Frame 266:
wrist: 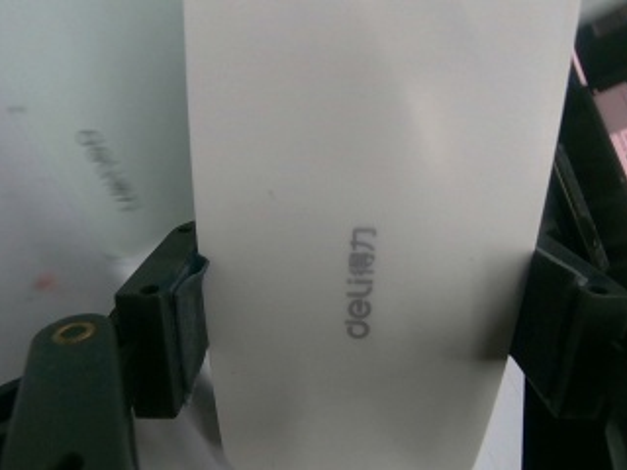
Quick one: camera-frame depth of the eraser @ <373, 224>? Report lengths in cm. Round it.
8
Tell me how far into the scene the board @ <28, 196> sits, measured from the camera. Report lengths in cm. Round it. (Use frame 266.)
10
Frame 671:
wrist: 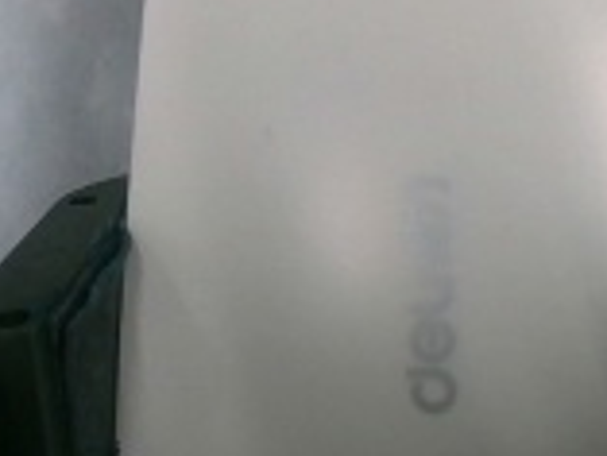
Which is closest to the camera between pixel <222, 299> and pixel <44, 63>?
pixel <222, 299>
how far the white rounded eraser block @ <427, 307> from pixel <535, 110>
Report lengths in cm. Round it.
2
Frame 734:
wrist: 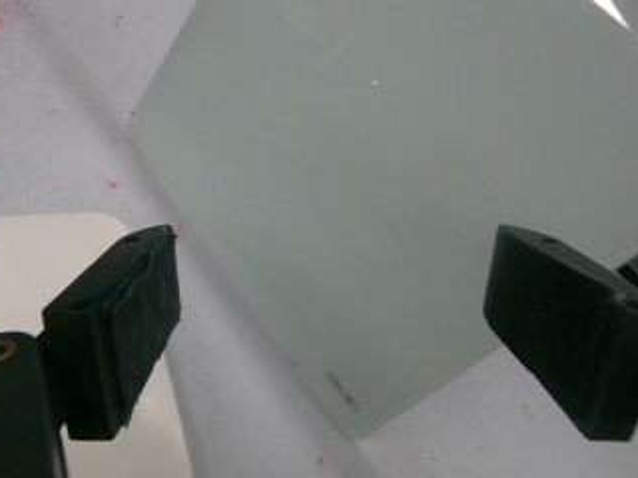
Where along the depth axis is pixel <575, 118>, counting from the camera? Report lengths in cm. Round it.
15
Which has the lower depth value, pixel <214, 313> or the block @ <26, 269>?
block @ <26, 269>
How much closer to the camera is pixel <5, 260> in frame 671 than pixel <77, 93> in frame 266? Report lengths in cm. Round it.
3
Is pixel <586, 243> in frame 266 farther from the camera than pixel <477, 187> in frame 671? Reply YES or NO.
YES.
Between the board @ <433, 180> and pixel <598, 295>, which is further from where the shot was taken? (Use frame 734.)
board @ <433, 180>
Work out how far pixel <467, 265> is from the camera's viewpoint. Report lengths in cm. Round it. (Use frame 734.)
17
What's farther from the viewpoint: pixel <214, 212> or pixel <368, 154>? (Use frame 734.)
pixel <214, 212>
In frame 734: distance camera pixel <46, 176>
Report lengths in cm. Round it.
21
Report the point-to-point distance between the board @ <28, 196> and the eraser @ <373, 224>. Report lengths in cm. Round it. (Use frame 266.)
8
